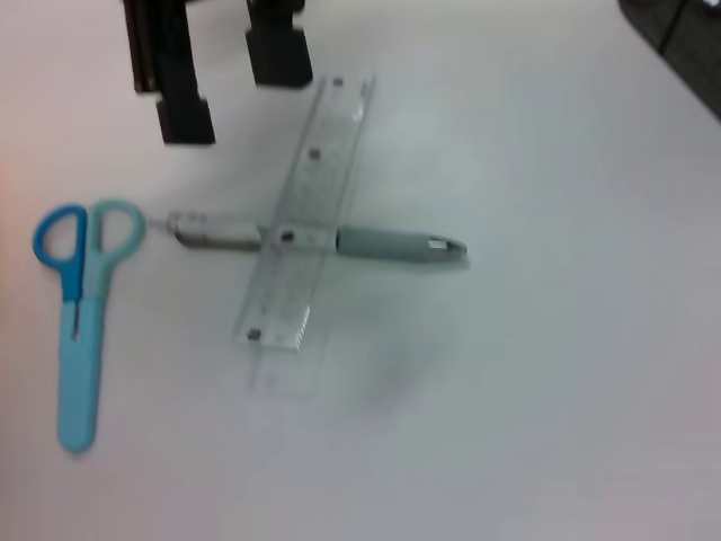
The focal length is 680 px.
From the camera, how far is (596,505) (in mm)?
239

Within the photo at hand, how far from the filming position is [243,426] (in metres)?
0.277

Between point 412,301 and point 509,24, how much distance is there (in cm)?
16.1

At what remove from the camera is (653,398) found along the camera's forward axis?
0.827 ft

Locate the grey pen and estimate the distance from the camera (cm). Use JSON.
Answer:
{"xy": [389, 245], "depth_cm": 29.2}

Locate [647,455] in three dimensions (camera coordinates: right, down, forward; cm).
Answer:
(10.3, 6.4, 24.3)

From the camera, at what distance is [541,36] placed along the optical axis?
342 millimetres

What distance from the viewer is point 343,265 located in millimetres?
302

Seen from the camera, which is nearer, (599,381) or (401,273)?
(599,381)

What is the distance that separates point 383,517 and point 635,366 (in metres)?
0.109

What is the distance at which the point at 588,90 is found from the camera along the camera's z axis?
12.65 inches

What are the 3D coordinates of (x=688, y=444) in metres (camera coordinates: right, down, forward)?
(0.117, 0.060, 0.243)

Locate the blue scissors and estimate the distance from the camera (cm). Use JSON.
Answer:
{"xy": [78, 326], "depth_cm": 30.7}

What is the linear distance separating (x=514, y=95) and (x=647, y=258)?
0.337 ft

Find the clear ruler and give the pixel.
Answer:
(303, 227)

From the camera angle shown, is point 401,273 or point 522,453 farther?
point 401,273

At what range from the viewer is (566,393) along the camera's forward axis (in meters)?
0.259

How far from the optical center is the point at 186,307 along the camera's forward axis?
0.308 m

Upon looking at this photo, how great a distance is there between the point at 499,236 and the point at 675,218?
0.230 feet
